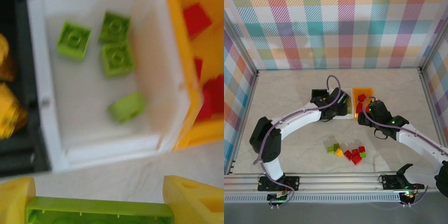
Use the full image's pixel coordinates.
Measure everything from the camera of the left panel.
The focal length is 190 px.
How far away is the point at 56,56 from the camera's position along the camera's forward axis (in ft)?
0.737

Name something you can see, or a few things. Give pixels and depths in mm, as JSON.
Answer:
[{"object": "long lime green brick", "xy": [99, 216], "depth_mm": 87}, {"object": "white bin", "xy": [104, 150], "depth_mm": 180}]

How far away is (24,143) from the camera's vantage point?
0.203 m

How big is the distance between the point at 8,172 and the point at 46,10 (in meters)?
0.171

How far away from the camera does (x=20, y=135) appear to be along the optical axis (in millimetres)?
203

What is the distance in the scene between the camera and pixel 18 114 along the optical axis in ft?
0.540

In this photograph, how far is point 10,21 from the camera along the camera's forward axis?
0.206 metres

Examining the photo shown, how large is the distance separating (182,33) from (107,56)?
81 mm

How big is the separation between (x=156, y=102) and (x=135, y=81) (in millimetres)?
52

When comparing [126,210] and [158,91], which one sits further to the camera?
[158,91]

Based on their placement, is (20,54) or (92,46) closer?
(20,54)

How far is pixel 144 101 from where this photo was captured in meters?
0.205

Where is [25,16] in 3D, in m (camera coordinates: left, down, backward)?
(0.068, -0.075, -0.147)

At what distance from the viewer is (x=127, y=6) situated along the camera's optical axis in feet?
0.730

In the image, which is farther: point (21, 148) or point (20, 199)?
point (21, 148)

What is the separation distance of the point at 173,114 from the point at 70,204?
0.120m

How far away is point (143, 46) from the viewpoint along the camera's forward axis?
0.697 feet

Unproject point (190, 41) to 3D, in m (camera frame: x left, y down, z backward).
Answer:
(-0.105, -0.095, -0.267)
